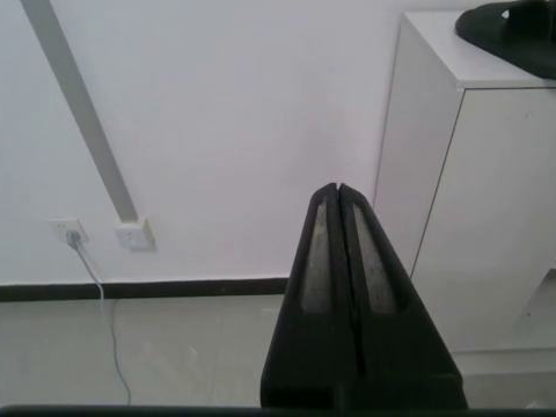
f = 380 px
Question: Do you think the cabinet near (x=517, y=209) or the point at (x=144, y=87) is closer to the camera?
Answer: The closer one is the cabinet near (x=517, y=209).

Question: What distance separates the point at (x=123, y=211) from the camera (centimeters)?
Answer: Approximately 79.4 centimeters.

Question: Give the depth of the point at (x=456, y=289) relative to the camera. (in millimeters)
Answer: The camera is 580 millimeters from the point at (x=456, y=289).

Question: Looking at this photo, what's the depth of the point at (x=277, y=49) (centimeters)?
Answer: It's roughly 58.7 centimeters from the lens.

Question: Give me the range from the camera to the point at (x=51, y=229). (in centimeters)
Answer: About 85.6 centimeters.

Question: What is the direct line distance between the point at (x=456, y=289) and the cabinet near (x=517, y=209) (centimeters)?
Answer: Roughly 17.4 centimeters.

